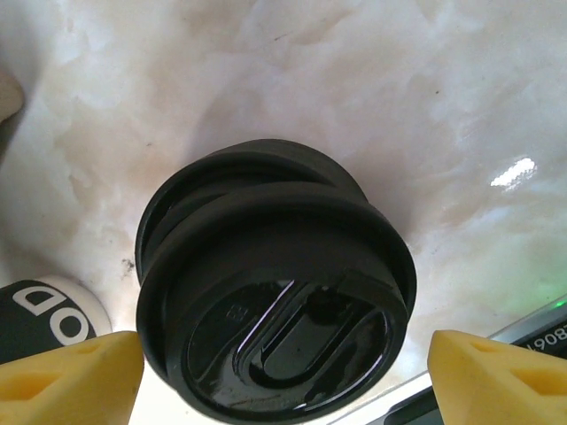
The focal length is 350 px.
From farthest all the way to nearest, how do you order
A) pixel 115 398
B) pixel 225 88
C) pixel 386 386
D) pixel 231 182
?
pixel 386 386 > pixel 225 88 > pixel 231 182 > pixel 115 398

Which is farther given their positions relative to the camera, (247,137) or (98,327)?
(98,327)

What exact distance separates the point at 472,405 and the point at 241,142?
117 millimetres

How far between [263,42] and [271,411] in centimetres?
13.0

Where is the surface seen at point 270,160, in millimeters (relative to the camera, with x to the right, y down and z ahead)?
(-4, -18, 114)

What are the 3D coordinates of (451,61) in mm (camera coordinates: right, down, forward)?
(59, -54, 121)

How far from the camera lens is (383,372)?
10.7 centimetres

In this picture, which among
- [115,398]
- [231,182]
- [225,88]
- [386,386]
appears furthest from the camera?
[386,386]

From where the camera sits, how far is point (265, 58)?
13.4cm

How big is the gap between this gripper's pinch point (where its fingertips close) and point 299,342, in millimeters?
4

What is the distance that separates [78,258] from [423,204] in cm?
17.3

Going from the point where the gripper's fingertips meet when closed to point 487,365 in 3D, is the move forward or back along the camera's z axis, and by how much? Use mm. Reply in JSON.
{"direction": "back", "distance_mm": 23}

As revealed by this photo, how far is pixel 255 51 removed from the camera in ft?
0.44

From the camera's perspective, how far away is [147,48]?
0.469 ft

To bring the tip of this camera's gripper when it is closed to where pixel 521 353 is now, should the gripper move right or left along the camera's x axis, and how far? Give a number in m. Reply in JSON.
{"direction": "right", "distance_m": 0.051}

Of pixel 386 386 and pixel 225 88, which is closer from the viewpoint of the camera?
pixel 225 88

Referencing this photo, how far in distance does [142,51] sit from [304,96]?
71 mm

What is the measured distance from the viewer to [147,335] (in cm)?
9.9

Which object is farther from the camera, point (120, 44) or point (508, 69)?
point (120, 44)

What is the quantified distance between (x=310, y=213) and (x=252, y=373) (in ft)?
0.16

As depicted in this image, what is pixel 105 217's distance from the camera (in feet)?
0.56

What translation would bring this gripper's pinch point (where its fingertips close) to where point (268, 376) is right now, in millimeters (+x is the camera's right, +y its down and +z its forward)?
(-5, 11, 8)

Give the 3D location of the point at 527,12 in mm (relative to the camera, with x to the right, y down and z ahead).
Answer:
(79, -66, 112)

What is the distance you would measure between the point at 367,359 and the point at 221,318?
0.05m

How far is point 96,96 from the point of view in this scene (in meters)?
0.15

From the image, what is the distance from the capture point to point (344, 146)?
13.7 centimetres

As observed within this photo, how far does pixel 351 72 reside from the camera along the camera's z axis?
129 millimetres
